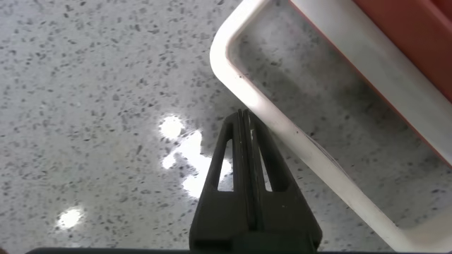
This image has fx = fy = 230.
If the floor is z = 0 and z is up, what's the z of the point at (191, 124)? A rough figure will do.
About 0 centimetres.

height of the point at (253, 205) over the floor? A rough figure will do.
About 8 centimetres.

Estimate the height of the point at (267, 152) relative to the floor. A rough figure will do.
About 6 centimetres.

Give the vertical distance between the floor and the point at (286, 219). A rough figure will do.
About 9 centimetres.

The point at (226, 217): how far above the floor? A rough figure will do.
About 9 centimetres.

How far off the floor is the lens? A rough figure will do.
About 15 centimetres.

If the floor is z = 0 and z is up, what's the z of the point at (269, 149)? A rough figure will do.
About 5 centimetres.

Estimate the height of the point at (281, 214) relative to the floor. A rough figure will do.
About 9 centimetres.

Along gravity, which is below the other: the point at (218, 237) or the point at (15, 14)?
The point at (15, 14).

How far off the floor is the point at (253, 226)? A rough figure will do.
About 9 centimetres.

